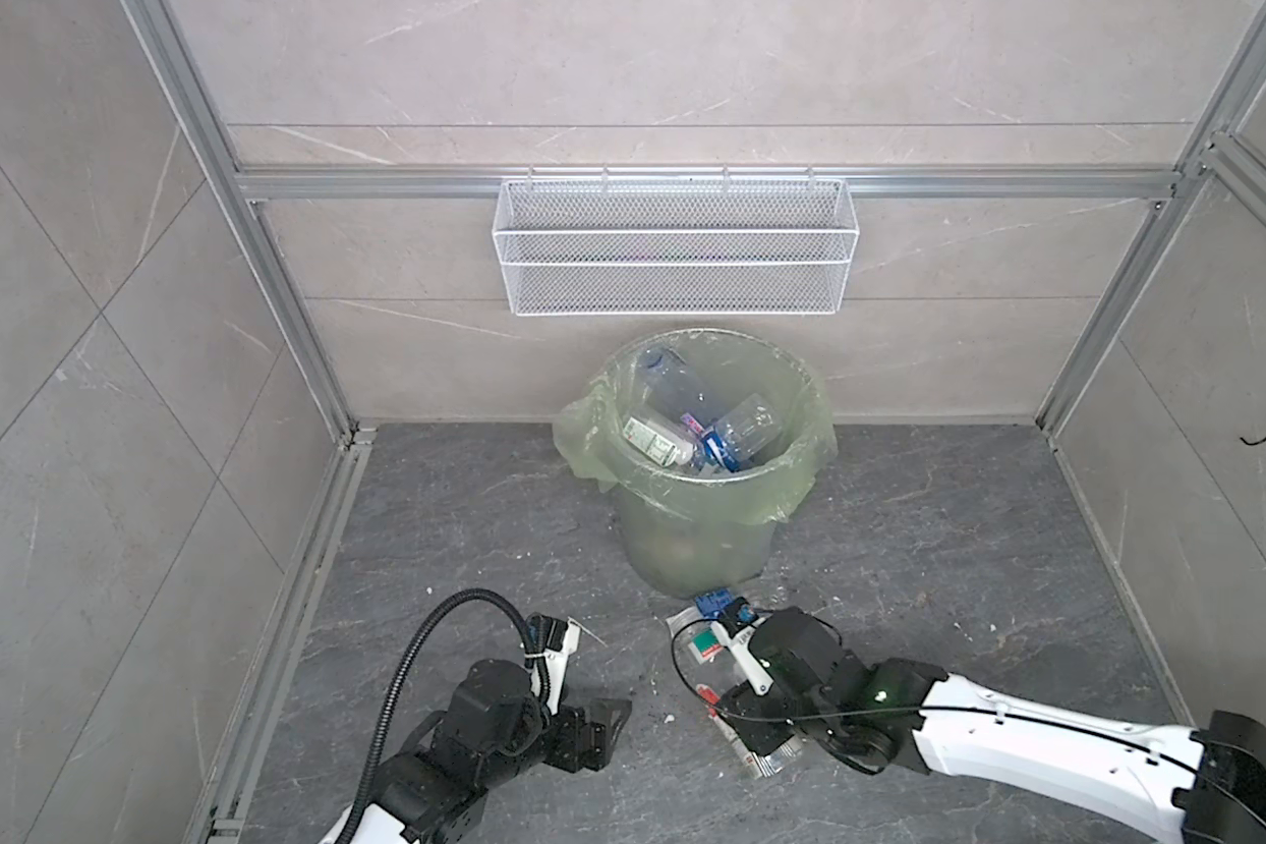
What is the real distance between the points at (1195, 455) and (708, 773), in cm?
74.6
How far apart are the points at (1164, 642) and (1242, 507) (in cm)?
23.0
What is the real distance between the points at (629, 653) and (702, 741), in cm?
14.8
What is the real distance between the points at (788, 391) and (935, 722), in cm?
45.9
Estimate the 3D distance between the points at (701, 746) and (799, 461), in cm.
36.6
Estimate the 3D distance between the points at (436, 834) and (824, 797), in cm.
46.3
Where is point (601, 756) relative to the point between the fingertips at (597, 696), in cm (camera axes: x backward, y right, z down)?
9.5, 1.3, 3.2
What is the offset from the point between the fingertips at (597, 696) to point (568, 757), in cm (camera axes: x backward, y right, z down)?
10.2, -2.0, 3.1
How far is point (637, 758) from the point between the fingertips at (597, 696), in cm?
11.3
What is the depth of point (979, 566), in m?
1.061
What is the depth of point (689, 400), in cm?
96.5
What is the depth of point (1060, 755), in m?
0.499
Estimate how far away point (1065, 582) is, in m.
1.044
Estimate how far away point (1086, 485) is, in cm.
120.6
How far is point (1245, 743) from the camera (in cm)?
45.0
